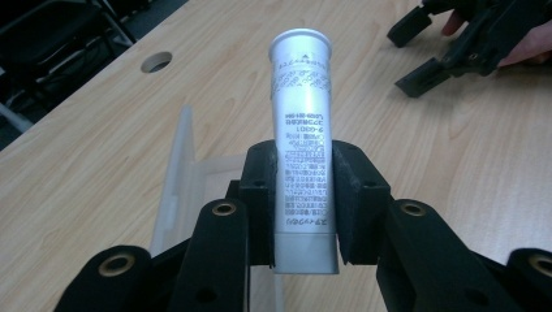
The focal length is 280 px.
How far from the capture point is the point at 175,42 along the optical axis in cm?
42.6

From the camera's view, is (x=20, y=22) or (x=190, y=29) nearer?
(x=190, y=29)

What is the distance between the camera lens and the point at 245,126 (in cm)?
29.1

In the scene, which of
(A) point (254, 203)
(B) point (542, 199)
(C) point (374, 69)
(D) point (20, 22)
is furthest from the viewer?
(D) point (20, 22)

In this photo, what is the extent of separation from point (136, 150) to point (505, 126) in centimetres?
35.0

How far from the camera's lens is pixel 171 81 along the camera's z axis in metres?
0.369

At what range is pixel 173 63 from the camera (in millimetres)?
393

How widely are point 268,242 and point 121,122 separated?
1.066ft

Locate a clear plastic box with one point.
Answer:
(185, 176)

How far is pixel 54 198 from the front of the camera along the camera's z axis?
0.291m

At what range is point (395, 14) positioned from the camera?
1.147 feet

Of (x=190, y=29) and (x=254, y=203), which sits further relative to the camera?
(x=190, y=29)

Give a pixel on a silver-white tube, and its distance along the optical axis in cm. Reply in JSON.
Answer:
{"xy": [300, 124], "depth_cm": 10.1}

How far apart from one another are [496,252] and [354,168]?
16.2 cm

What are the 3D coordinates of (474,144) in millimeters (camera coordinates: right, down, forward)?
(161, -9, 225)

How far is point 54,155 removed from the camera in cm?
33.2

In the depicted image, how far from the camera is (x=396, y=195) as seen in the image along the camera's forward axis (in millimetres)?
215

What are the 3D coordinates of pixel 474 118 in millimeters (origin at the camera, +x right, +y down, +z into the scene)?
(171, -31, 240)
